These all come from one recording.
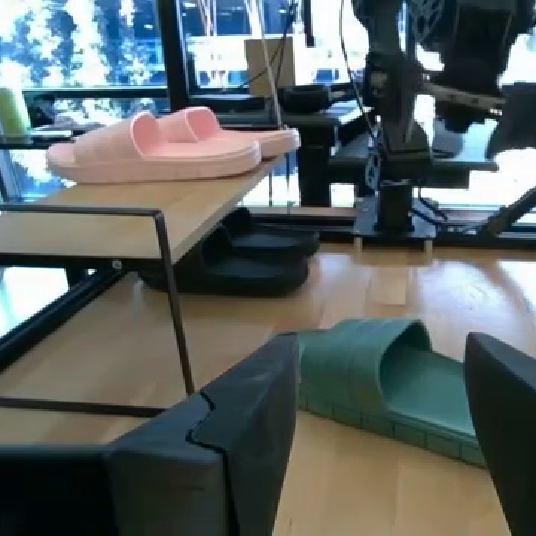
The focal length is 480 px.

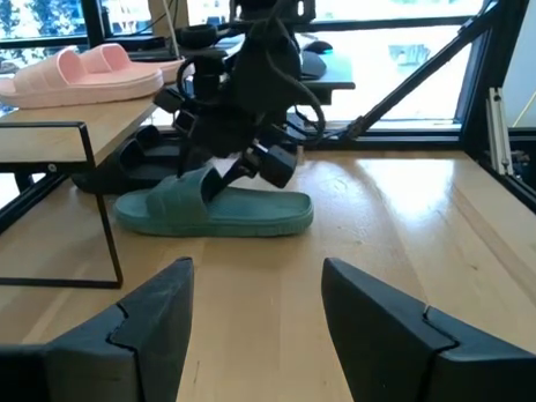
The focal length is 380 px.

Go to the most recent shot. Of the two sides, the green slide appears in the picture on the left.
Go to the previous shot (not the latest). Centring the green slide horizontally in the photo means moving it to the left.
